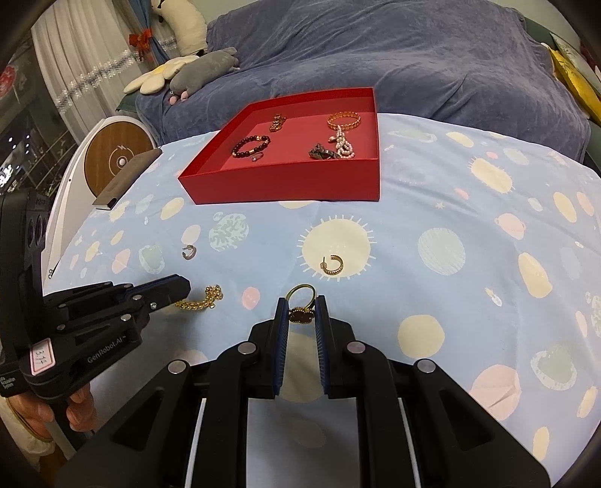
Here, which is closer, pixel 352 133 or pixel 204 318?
pixel 204 318

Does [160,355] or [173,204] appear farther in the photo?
[173,204]

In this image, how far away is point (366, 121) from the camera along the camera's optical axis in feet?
1.07

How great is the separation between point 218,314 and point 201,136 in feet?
1.51

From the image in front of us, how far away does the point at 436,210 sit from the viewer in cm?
19.7

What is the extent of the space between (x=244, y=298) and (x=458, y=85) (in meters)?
0.86

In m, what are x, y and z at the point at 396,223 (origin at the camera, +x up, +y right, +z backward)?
(0.019, 0.088, -0.200)

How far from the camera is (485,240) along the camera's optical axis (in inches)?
6.44

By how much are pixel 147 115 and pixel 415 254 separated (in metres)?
1.42

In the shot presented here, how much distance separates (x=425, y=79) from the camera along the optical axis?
1.739 feet

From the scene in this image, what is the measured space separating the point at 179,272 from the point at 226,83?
100.3 cm

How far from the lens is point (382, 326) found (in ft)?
0.49

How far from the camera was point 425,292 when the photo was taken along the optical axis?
15.6cm

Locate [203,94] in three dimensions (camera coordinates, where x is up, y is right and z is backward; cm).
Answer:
(70.8, -46.1, -86.1)

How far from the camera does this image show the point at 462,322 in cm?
13.3

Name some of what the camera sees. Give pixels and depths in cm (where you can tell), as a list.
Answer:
- dark stone (300,306)
- round wooden disc (116,161): 83.3 cm

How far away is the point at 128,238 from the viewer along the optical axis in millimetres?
298

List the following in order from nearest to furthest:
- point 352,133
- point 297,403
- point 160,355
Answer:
point 297,403, point 160,355, point 352,133
